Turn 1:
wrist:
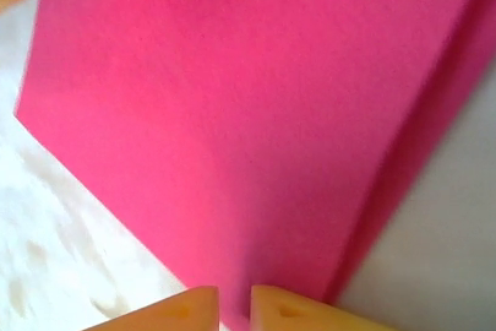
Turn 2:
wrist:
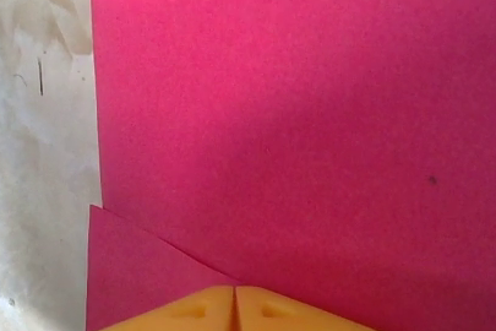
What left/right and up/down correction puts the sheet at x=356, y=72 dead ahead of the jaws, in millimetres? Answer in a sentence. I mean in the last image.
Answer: Slide 17 millimetres to the right and 49 millimetres up.
